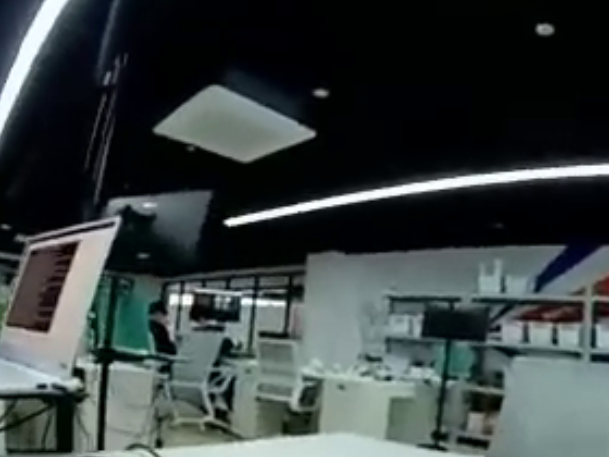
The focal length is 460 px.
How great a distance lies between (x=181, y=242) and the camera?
6.386 ft

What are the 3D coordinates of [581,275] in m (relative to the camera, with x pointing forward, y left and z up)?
(4.360, -3.009, -0.357)

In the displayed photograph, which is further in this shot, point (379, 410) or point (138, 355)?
point (379, 410)

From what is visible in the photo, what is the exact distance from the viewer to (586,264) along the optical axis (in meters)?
4.363

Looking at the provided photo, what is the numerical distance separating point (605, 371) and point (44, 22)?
9.694 ft

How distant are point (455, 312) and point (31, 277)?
3528 mm

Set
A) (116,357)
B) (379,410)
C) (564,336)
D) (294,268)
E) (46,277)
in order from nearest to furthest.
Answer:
(46,277) < (116,357) < (379,410) < (564,336) < (294,268)

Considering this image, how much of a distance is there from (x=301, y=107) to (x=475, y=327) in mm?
2251

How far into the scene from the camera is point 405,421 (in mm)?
3649

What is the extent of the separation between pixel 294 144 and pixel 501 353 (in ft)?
10.581

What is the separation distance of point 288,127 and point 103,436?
2.446 meters

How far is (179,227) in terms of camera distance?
197.2 cm

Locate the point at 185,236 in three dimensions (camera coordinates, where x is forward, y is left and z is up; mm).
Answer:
(1957, 511, -20)

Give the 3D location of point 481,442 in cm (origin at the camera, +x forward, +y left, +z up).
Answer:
(436.6, -196.6, -227.9)

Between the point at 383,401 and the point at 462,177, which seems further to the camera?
the point at 462,177

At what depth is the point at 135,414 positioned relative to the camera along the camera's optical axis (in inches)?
74.43

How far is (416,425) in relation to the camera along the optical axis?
374.5cm

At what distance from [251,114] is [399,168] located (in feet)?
5.170

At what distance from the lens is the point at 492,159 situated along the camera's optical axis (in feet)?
12.203

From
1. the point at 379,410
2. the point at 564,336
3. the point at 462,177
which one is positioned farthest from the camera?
the point at 564,336

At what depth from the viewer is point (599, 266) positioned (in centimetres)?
425.1

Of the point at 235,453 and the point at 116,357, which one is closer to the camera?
the point at 235,453

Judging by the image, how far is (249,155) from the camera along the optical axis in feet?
12.781
